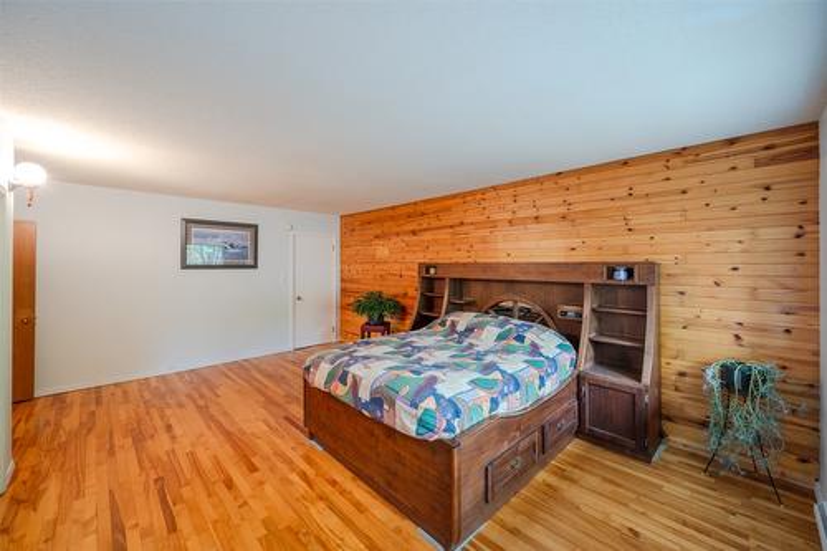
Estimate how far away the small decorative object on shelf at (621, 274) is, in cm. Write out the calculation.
Edge pixels: (608, 273), (634, 273)
Actual span ≈ 21.4 cm
Span in pixels = 634 - 608 = 26 px
Focal length ≈ 350 px
Depth = focal length * actual span / span in pixels = 350 * 21.4 / 26 = 288.1 cm
